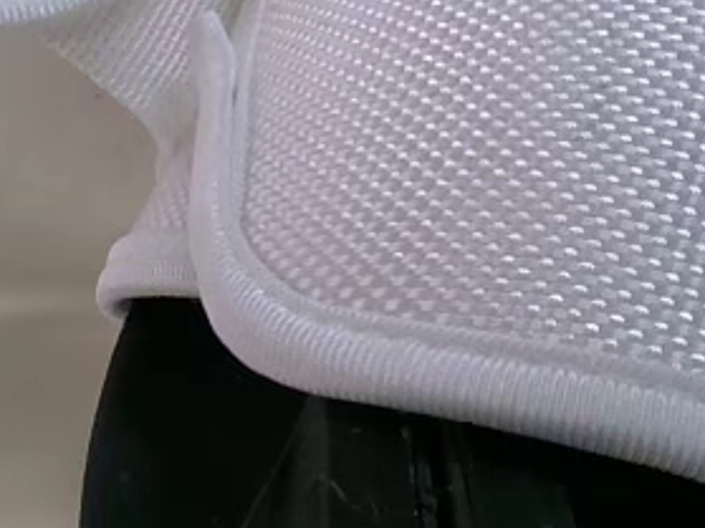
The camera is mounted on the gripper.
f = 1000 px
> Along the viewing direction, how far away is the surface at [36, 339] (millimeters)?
145mm
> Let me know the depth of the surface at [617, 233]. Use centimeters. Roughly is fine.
7cm
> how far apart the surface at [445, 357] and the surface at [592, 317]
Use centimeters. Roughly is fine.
1cm
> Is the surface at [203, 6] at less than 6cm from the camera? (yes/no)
No
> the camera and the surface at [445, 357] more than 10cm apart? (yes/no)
No
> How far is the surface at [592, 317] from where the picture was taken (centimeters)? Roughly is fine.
6cm
